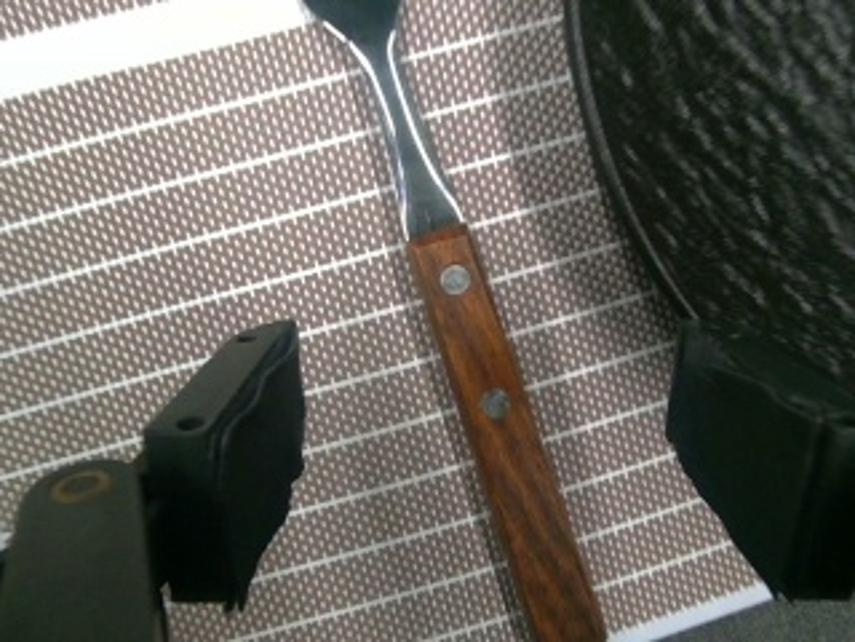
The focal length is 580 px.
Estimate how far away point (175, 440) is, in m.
0.064
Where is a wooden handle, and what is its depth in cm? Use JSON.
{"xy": [517, 472], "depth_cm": 12.8}
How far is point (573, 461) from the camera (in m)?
0.139
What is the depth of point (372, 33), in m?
0.122
